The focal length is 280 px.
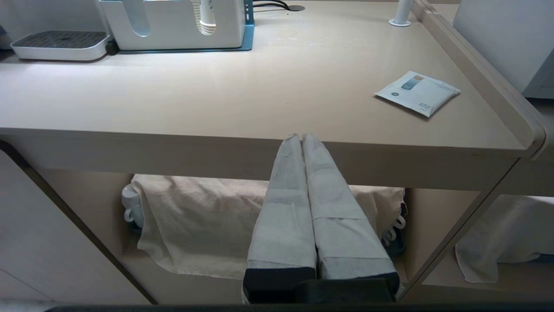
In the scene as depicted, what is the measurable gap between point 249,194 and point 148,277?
429mm

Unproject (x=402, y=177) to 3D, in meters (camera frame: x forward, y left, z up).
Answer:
(0.444, -0.196, -0.027)

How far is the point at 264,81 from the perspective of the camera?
1.734ft

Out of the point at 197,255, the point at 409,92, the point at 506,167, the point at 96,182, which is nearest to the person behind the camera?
the point at 506,167

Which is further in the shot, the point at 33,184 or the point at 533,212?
the point at 533,212

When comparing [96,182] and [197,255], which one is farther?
[197,255]

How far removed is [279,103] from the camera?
0.473m

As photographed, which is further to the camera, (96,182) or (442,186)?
(96,182)

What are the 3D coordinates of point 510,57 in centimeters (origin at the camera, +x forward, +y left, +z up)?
(48.0, -39.6, 17.4)

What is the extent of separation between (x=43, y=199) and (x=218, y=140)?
0.422m

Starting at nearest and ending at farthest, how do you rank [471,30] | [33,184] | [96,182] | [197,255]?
[33,184] < [471,30] < [96,182] < [197,255]

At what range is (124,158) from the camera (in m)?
0.467

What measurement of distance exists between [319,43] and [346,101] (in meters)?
0.238

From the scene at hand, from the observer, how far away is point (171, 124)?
1.433 ft

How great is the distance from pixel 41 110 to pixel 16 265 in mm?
653

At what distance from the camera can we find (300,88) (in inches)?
19.96

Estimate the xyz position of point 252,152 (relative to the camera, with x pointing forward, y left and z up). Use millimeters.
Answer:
(430, 38, 11)

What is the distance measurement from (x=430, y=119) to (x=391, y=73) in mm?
150

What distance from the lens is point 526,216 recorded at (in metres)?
0.667

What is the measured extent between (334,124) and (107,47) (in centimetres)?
52.7

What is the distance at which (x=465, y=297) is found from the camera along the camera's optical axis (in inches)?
30.15

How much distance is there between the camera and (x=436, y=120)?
0.437 metres

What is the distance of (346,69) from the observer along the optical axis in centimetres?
55.6
